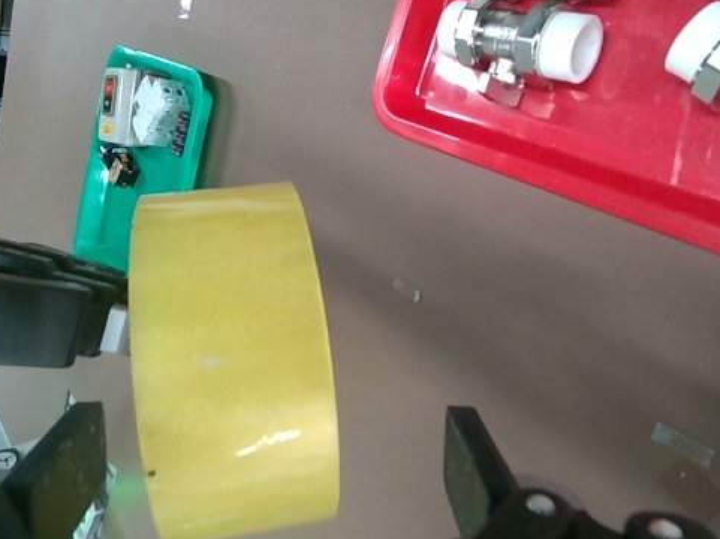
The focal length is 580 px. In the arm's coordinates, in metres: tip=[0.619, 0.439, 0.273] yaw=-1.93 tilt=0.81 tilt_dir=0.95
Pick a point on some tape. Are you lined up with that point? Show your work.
Tape: at (234, 358)
Spot straight below the gripper: (310, 411)
Gap right in the image ≈ -0.015 m
Gap up in the image ≈ 0.016 m
Image right, in the arm's axes = (cos(yaw), sin(yaw)) = (cos(-1.93), sin(-1.93)) = (-0.352, -0.936)
Image up, in the arm's axes = (-sin(yaw), cos(yaw)) = (0.936, -0.352)
Move = gap right × image right + gap up × image up = -0.015 × (-0.352, -0.936) + 0.016 × (0.936, -0.352) = (0.020, 0.008) m
Target = tip + move = (0.619, 0.439) + (0.020, 0.008) = (0.639, 0.447) m
Distance to move = √(0.020² + 0.008²) = 0.022 m
Lined up (within 0.02 m)? 0.022 ≥ 0.02, so no
